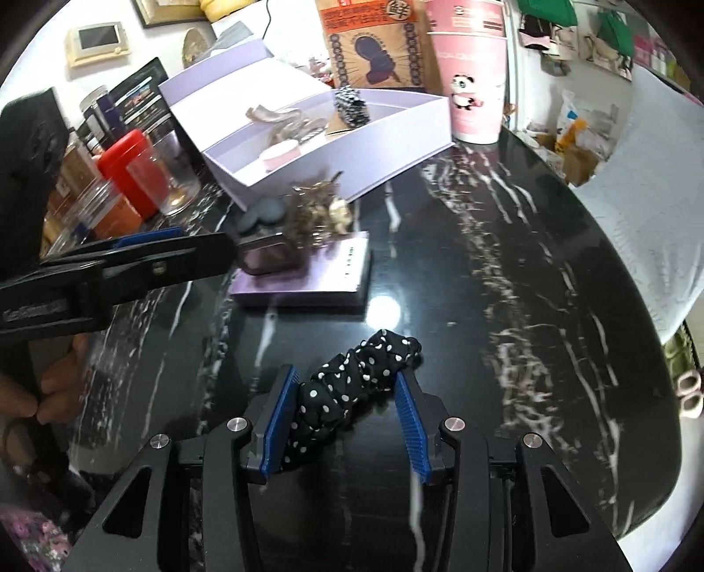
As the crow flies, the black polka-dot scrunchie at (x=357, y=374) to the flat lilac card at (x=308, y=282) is 6.7 cm.
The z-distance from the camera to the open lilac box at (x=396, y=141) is 20.8 cm.
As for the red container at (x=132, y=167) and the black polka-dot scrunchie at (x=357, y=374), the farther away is the red container.
